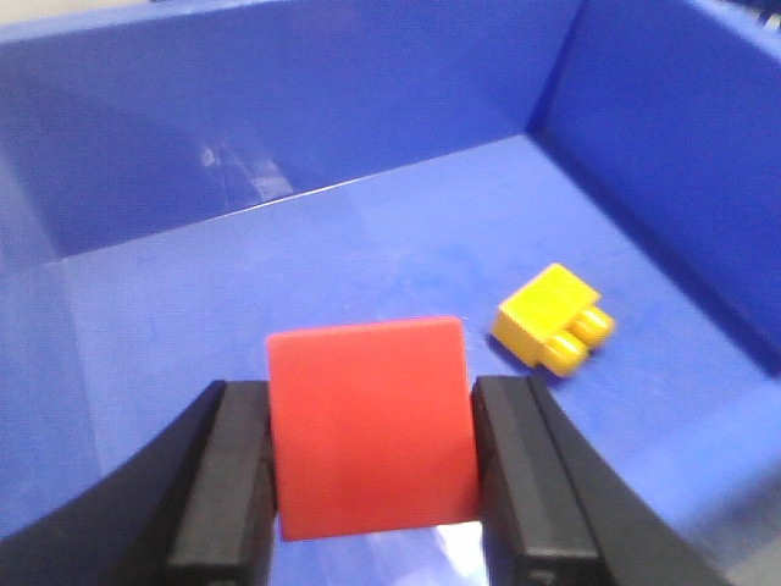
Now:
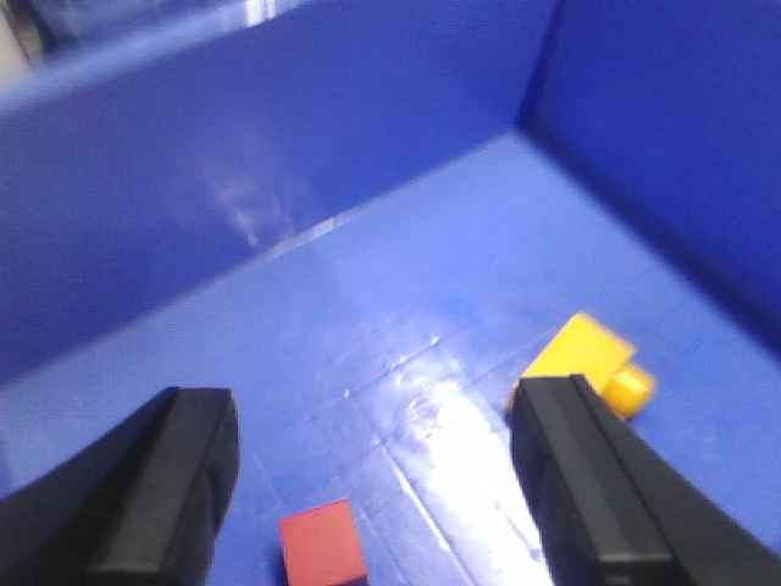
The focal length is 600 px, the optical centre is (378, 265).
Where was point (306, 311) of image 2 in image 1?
[333, 241]
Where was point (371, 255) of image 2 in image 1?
[393, 208]
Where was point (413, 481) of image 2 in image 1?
hidden
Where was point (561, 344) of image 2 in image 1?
[542, 282]
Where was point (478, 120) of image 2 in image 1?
[498, 114]
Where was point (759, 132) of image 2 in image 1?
[723, 134]
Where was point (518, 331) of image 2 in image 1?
[507, 279]
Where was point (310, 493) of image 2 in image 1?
hidden
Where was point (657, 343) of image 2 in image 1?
[623, 304]
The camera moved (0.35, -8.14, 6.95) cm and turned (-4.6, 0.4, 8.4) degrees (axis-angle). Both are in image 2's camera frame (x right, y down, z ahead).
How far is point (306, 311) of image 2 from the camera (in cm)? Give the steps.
Same point in image 1: (333, 241)
Lens distortion: small
Without the rotation = (333, 241) rotated by (4.6, -0.4, -8.4) degrees = (322, 200)
Parallax in y = 200 - 311 = -111 px
Pixels from centre = 200 - 265 = -65 px
Depth = (focal length * move down - pixels from centre * move ahead) / parallax = (600 * (-8.14) - (-65) * 6.95) / (-111) = (-4884 - (-451.75)) / (-111) = -4432.25 / (-111) = 39.9 cm
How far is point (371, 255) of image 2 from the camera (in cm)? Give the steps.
Same point in image 1: (393, 208)
Lens distortion: small
Without the rotation = (393, 208) rotated by (4.6, -0.4, -8.4) degrees = (377, 158)
Parallax in y = 158 - 255 = -97 px
Pixels from centre = 158 - 265 = -107 px
Depth = (focal length * move down - pixels from centre * move ahead) / parallax = (600 * (-8.14) - (-107) * 6.95) / (-97) = (-4884 - (-743.65)) / (-97) = -4140.35 / (-97) = 42.7 cm
